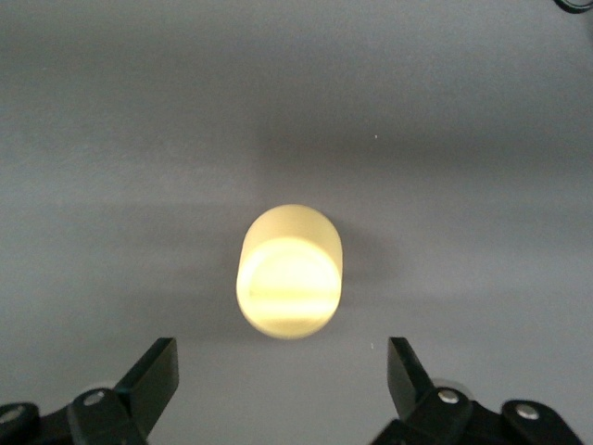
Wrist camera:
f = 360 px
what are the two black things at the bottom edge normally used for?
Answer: they're gripper fingers, used for grasping and holding objects.
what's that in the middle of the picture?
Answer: a pale yellow rounded cylinder
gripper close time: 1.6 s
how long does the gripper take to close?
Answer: it takes 1.6 seconds to close.
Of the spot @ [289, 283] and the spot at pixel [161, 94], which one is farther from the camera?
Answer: spot at pixel [161, 94]
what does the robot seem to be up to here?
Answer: it looks like the open gripper is lining up to grab the pale yellow object.
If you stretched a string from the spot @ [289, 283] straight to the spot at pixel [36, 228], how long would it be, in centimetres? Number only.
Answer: 21.2
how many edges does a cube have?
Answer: twelve edges
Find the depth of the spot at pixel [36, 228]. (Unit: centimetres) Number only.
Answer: 26.9
